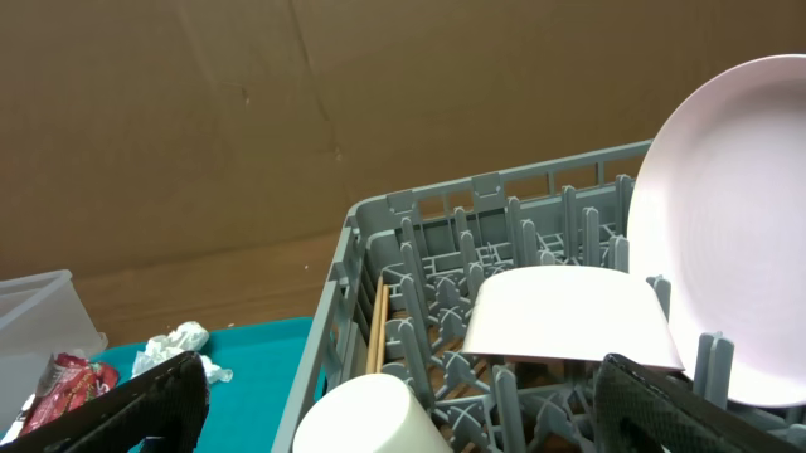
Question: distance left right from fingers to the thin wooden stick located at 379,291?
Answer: left by 2.2 centimeters

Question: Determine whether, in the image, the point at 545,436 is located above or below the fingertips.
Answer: below

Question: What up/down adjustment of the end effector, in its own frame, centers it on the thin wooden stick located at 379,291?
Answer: down by 16.5 centimeters

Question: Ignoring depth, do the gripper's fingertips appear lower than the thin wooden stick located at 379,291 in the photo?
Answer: yes

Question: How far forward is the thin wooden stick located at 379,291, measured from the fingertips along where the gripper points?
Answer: 28.2 centimeters

